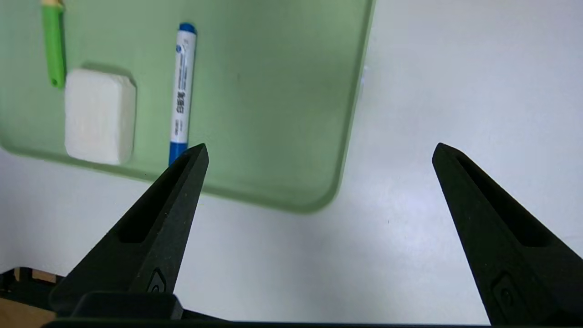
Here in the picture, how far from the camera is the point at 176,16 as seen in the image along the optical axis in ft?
0.914

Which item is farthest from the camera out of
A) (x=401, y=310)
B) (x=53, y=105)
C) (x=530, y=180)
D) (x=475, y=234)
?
(x=53, y=105)

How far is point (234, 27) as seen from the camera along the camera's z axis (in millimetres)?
272

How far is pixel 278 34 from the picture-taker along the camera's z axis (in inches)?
10.51

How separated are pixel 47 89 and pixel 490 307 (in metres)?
0.408

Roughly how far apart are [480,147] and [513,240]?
0.208 m

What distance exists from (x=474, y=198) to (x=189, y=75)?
0.253m

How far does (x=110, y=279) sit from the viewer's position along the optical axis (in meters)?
0.067

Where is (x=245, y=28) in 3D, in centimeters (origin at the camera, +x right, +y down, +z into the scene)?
(-4.4, -12.8, 27.0)

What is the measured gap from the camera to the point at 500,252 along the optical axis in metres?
0.082

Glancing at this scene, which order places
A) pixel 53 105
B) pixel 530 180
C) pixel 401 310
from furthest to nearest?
1. pixel 53 105
2. pixel 401 310
3. pixel 530 180

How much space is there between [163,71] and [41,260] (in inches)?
10.79

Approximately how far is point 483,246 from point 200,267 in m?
0.287

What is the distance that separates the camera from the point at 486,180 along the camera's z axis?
100 mm

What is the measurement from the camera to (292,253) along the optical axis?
0.297 metres

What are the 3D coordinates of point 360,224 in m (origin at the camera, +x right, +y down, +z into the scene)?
(0.063, 0.054, 0.282)

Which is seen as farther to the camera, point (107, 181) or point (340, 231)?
point (107, 181)

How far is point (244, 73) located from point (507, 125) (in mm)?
235

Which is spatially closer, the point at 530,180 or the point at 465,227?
the point at 465,227

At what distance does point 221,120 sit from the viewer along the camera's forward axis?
0.934 ft

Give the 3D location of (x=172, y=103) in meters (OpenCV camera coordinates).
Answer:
(-0.113, -0.060, 0.275)

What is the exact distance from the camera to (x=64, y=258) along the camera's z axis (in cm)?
34.3

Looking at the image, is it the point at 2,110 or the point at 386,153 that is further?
the point at 2,110
